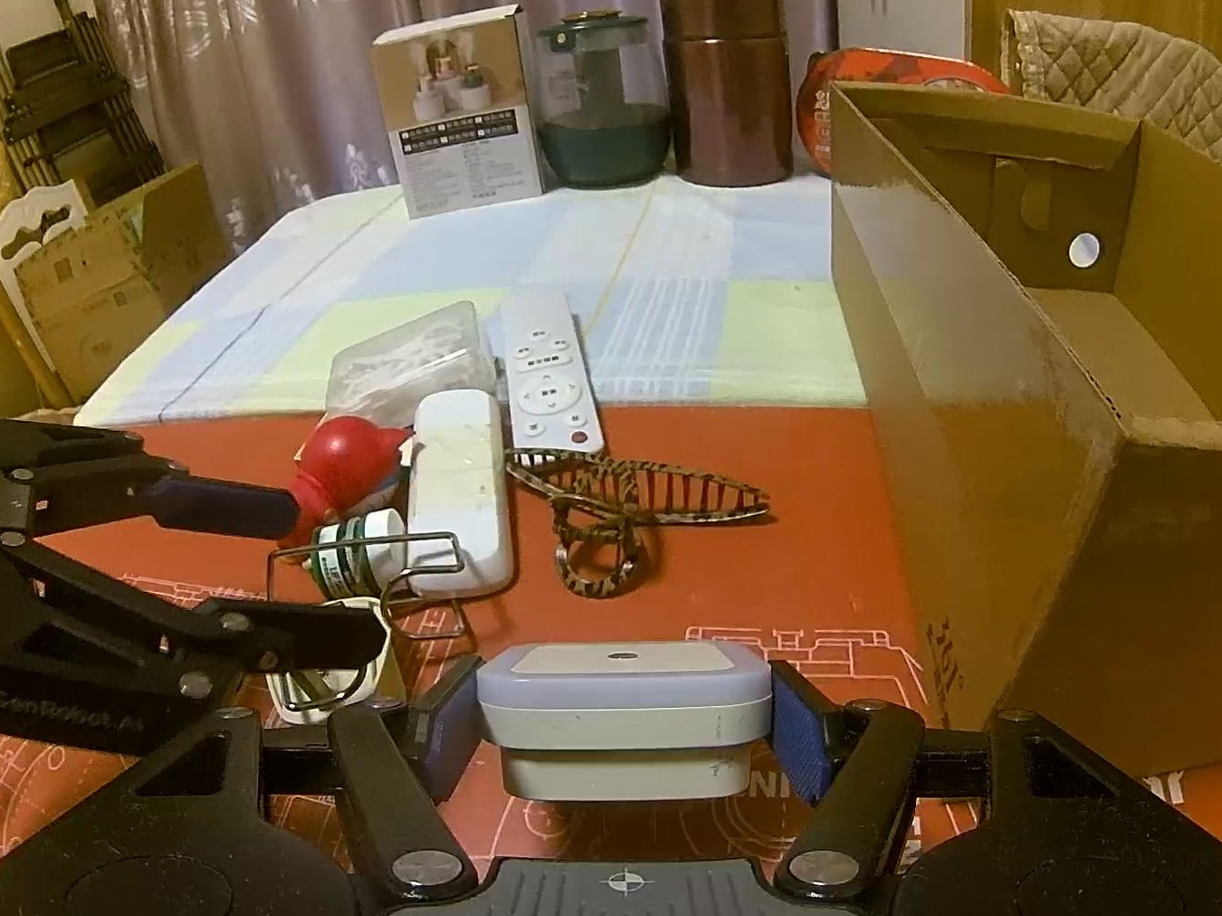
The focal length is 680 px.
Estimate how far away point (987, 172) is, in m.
0.32
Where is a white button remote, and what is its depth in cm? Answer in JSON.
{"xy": [553, 405], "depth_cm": 30.5}
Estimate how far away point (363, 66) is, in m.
1.22
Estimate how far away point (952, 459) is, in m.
0.16
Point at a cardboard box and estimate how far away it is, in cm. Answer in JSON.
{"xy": [453, 78], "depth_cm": 48.1}
